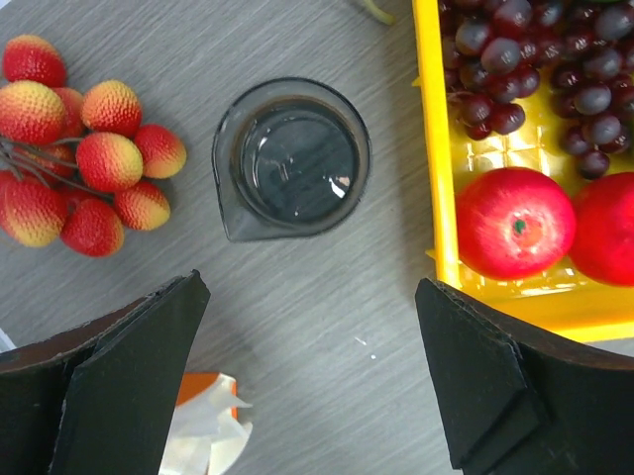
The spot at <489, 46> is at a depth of 0.218 m.
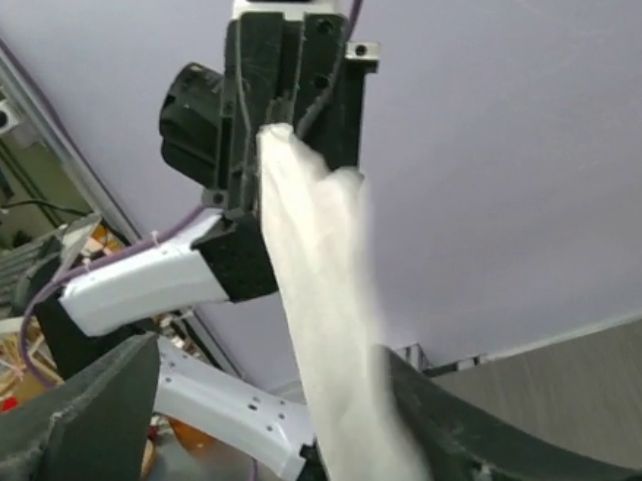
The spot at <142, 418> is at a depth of 0.126 m.
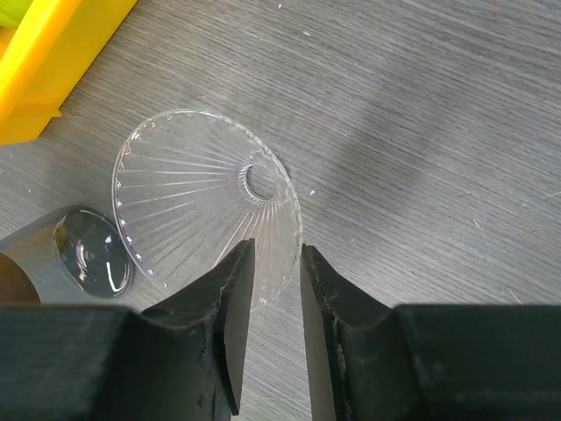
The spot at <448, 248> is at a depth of 0.199 m.
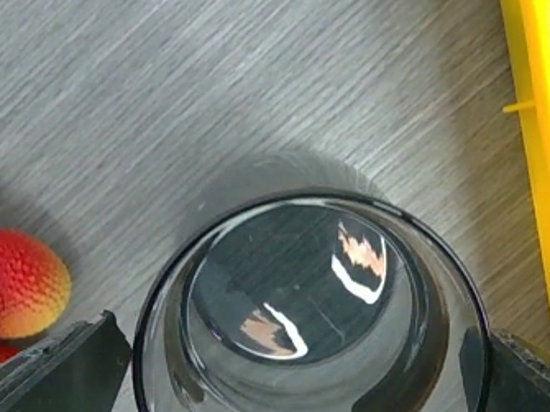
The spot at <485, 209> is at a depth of 0.253 m.
